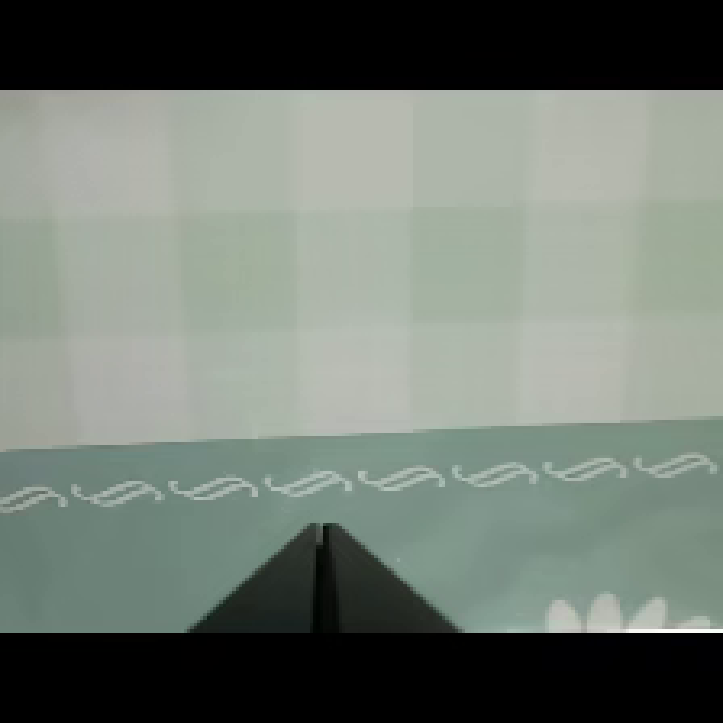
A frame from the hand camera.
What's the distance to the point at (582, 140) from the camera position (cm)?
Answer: 25.9
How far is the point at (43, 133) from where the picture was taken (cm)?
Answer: 24.7
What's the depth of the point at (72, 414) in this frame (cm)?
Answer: 27.3
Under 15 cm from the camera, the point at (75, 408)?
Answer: no
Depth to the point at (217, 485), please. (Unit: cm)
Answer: 28.7
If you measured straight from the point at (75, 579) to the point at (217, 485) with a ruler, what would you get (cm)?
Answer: 6.9
